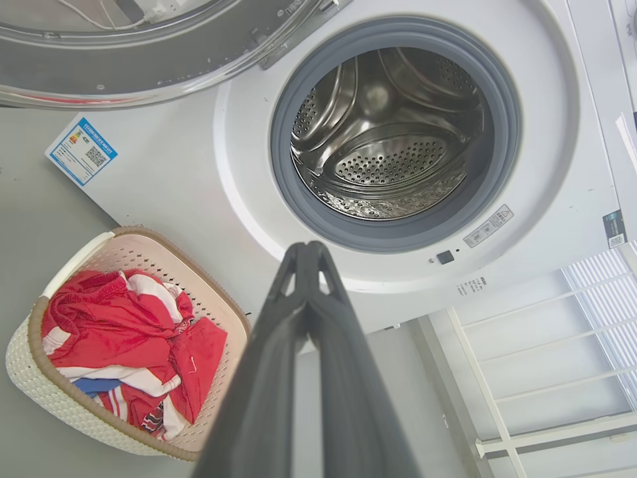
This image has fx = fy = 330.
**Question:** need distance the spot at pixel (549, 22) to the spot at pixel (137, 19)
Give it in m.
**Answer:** Around 0.415 metres

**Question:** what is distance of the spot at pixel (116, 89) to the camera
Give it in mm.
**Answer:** Around 240 millimetres

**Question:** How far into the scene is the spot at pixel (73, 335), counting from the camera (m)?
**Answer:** Around 0.412 metres

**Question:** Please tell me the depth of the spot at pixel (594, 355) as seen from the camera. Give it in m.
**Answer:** Around 1.577 metres

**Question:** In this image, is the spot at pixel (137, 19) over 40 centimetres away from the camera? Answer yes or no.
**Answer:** No

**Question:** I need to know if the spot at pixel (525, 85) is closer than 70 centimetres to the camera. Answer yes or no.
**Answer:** Yes

